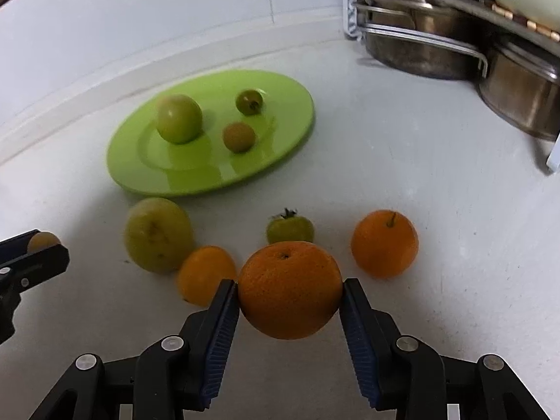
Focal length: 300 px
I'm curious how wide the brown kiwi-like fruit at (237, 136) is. 2.8 centimeters
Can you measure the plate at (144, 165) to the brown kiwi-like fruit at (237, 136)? 9.6 centimeters
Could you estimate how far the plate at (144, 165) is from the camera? 26.2 centimeters
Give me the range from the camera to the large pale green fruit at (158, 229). 16.6 centimeters
